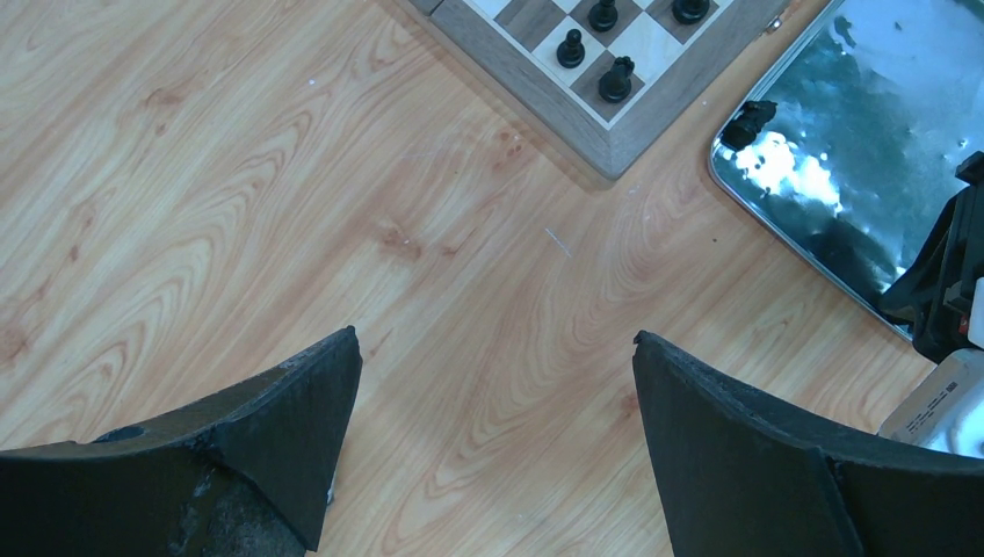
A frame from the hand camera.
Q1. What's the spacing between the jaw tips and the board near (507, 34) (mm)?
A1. 209

